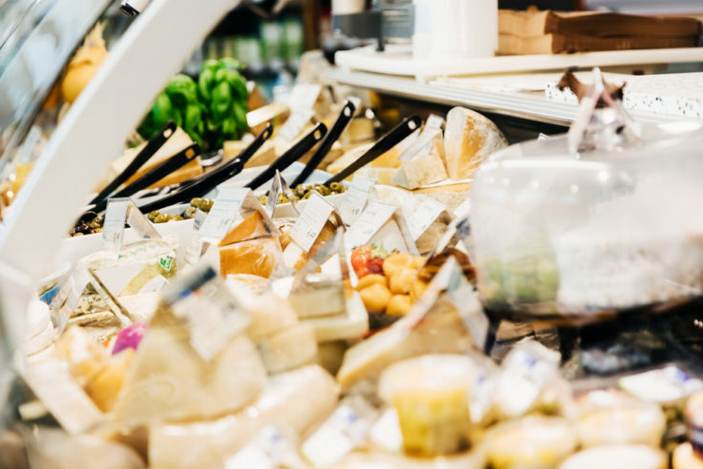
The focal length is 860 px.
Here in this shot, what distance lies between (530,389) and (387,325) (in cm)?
20

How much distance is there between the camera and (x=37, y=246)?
0.75 meters

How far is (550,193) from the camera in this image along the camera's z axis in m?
1.05

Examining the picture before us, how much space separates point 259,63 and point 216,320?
5.85 metres

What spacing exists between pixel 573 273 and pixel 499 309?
0.39ft

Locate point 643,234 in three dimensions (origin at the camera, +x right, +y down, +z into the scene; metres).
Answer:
(0.34, 0.00, 1.01)

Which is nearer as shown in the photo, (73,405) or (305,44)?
(73,405)

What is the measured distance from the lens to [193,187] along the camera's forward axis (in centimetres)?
208

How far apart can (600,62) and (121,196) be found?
4.28 ft

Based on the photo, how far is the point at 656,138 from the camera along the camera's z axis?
1.14m

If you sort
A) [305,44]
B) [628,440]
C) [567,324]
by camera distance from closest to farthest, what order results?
[628,440], [567,324], [305,44]

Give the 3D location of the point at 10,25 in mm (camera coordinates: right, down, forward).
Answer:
(-737, -452, 1832)

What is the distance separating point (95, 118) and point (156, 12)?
0.11m

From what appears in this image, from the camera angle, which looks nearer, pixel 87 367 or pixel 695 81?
pixel 87 367

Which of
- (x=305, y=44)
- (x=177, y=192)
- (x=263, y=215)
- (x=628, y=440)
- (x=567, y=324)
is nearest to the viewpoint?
(x=628, y=440)

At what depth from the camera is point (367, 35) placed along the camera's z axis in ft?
9.18

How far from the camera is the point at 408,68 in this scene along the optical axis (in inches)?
92.2

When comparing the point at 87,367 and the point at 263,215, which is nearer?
the point at 87,367

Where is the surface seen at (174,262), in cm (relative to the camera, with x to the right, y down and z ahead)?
(-34, 5, 165)

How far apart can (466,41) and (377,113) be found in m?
0.58

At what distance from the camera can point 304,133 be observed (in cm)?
267

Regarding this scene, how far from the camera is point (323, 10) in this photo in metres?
7.07

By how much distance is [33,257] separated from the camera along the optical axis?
753 millimetres
